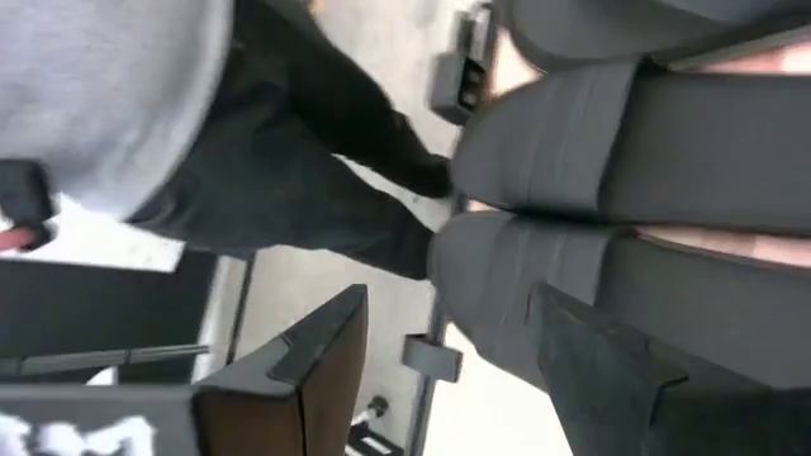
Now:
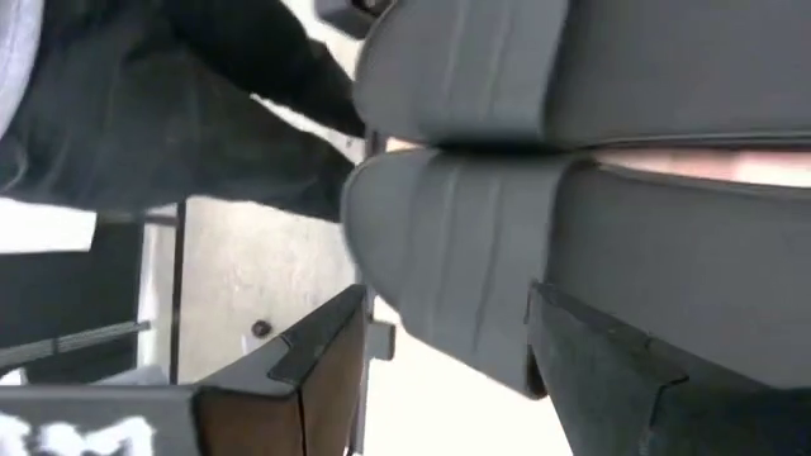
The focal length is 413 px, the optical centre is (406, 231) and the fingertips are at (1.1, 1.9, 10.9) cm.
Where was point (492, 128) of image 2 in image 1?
[559, 201]
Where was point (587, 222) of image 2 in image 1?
[629, 278]
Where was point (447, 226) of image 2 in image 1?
[518, 272]
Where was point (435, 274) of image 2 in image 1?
[505, 309]
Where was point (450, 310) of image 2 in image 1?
[516, 337]
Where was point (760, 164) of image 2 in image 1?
[771, 247]
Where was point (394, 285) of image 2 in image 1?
[469, 318]
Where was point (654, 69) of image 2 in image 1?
[686, 168]
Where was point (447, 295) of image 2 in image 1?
[515, 326]
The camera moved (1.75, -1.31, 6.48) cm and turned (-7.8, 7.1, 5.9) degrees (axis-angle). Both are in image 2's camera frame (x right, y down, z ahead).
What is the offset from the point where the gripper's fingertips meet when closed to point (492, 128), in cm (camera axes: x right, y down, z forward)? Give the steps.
Same point in image 1: (559, 201)
Lens distortion: small
With the camera's turn undone = (559, 201) rotated by (7.8, -7.1, -5.9) degrees = (499, 133)
Shift in x = 499 - 492 = 7 px, too small to triangulate
Estimated depth ~ 17.4 cm
Right of the camera = (x - centre x) * depth / focal length = (492 - 406) * 17.4 / 413 = 3.6 cm
Down from the camera = (y - centre y) * depth / focal length = (128 - 231) * 17.4 / 413 = -4.3 cm
Offset = (right, down, depth) - fingertips = (3.6, -4.3, 17.4) - (1.1, 1.9, 10.9) = (2.5, -6.2, 6.5) cm
Between the fingers? no
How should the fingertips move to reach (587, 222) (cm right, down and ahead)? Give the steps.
Same point in image 1: (629, 278)
Lens distortion: small
With the camera's turn undone = (629, 278) rotated by (7.8, -7.1, -5.9) degrees = (567, 201)
Shift in y = 201 - 222 = -21 px
Pixels from centre = 201 - 231 = -30 px
Depth = (focal length * move down - pixels from centre * move ahead) / shift = (413 * (-1.31) - (-30) * 6.48) / (-21) = (-541.03 - (-194.4)) / (-21) = -346.63 / (-21) = 16.5 cm
Right of the camera = (x - centre x) * depth / focal length = (587 - 406) * 16.5 / 413 = 7.2 cm
Down from the camera = (y - centre y) * depth / focal length = (222 - 231) * 16.5 / 413 = -0.4 cm
Offset = (right, down, depth) - fingertips = (7.2, -0.4, 16.5) - (1.1, 1.9, 10.9) = (6.1, -2.3, 5.6) cm
Between the fingers? no
